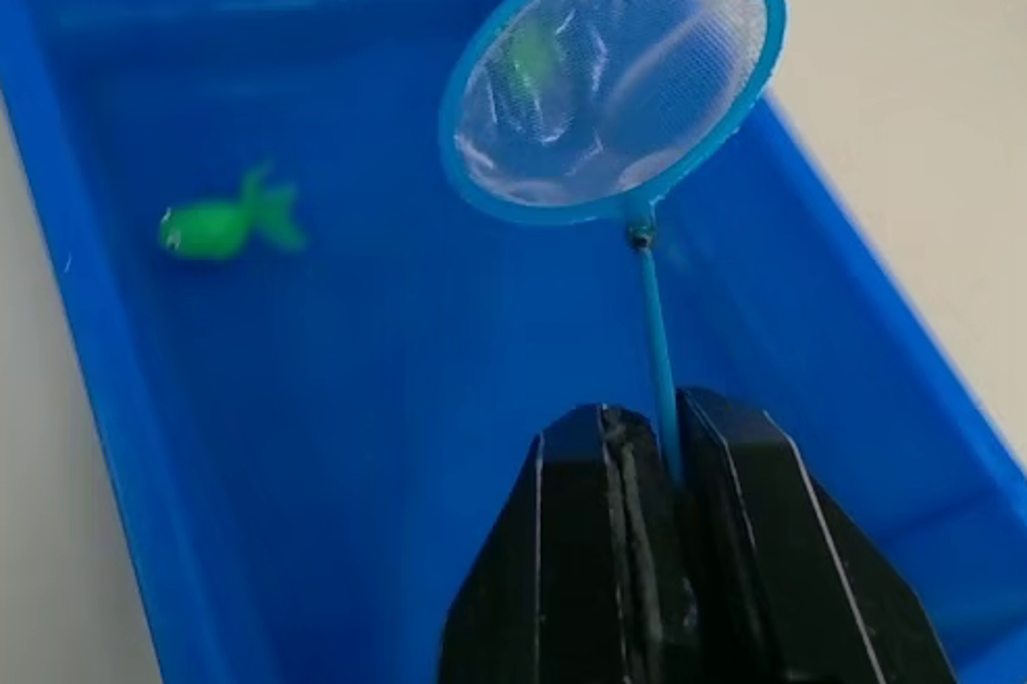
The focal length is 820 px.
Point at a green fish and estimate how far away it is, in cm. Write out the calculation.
Location: (206, 229)
Endpoints: (161, 224), (292, 206)
Apparent size = sqrt((292 - 161)**2 + (224 - 206)**2) = 132 px
Real size ~ 3.5 cm
Distance = focal length * real size / apparent size = 820 * 3.5 / 132 = 21.7 cm
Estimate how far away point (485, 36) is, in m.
0.18
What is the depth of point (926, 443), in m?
0.21
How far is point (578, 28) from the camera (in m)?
0.17
